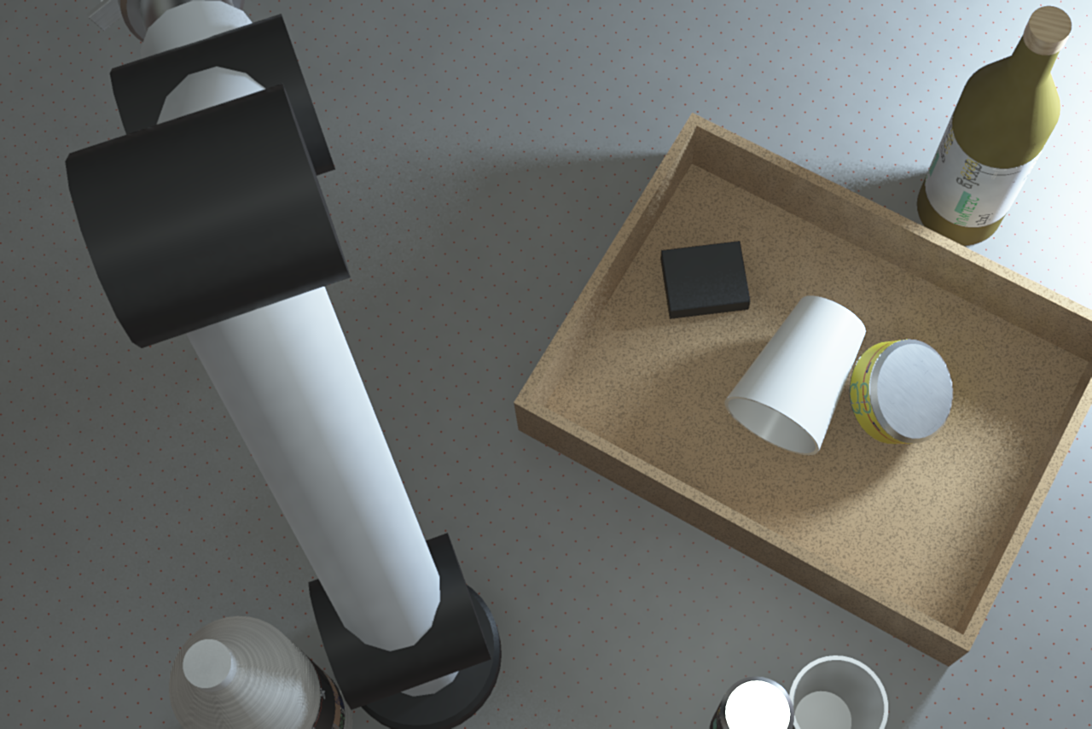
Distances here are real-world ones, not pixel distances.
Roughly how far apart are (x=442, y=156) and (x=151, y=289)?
0.744m

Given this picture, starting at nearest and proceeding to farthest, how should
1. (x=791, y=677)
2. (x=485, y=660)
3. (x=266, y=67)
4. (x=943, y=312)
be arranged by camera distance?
1. (x=266, y=67)
2. (x=485, y=660)
3. (x=791, y=677)
4. (x=943, y=312)

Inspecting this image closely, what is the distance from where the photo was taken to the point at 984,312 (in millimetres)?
1368

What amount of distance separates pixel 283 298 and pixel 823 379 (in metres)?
0.623

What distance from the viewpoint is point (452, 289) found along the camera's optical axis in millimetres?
1395

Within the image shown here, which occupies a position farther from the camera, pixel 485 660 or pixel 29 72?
pixel 29 72

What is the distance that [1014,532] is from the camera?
1.231 meters

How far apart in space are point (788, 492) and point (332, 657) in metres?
0.428

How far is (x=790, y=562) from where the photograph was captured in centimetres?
125.4

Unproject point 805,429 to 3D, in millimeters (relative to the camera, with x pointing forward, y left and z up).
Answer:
(1260, -206, -52)

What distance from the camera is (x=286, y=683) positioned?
1041mm

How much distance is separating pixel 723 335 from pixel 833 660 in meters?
0.312

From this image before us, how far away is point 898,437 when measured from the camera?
1287mm

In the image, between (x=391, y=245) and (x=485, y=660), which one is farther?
(x=391, y=245)

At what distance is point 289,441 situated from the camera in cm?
85.9

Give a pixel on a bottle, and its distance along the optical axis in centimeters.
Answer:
(996, 135), 121.4 centimeters

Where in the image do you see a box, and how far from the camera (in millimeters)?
(705, 279), 1365 millimeters

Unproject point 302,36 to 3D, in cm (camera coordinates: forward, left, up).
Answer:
(148.6, 22.7, 30.6)

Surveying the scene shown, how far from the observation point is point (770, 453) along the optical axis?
1333 mm
